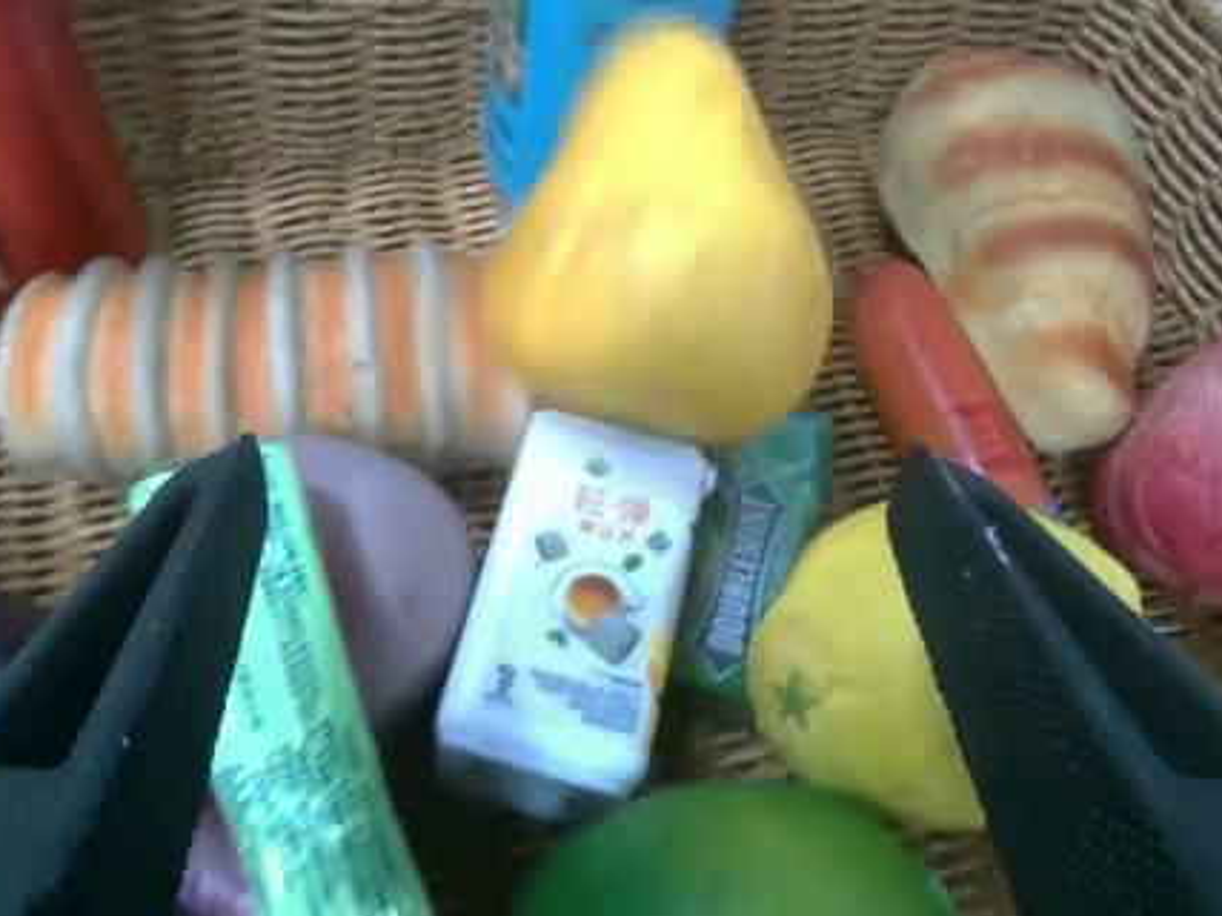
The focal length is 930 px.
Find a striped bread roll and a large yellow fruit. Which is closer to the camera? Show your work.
Striped bread roll: pixel (1011, 173), depth ≈ 24.1 cm
Large yellow fruit: pixel (662, 270), depth ≈ 17.2 cm
Comparison: 17.2 < 24.1
Closer to the camera: large yellow fruit
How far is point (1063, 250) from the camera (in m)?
0.232
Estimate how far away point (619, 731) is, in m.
0.178
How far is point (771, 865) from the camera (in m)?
0.152
